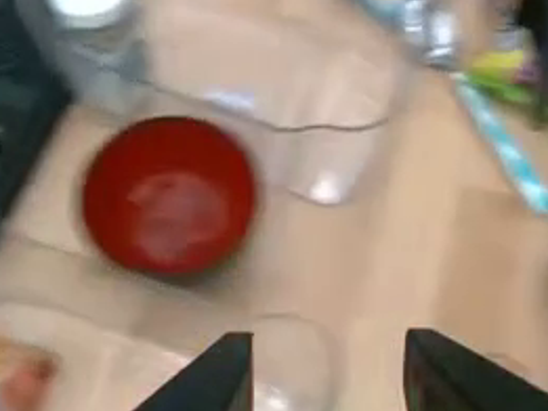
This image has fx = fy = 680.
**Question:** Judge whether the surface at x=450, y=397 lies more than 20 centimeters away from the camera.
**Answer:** No

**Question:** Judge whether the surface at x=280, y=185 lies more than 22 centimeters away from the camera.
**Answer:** Yes

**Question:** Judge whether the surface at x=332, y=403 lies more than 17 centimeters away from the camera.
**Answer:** Yes

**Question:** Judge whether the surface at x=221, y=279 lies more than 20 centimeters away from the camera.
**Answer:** Yes

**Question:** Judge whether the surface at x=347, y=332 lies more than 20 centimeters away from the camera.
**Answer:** Yes

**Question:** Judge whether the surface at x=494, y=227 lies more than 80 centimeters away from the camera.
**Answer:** No

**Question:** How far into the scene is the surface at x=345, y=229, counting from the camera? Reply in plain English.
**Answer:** The surface at x=345, y=229 has a depth from the camera of 47.1 centimeters.

